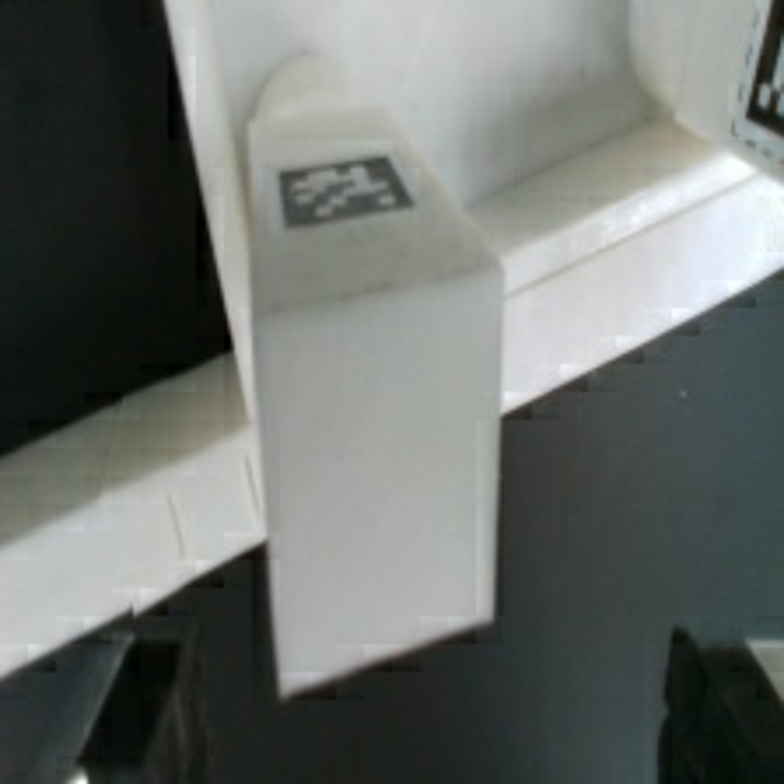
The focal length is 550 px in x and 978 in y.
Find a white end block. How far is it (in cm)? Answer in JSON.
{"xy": [376, 306], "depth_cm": 6.5}
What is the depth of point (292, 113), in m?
0.123
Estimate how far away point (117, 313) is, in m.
0.156
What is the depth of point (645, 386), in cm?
21.0
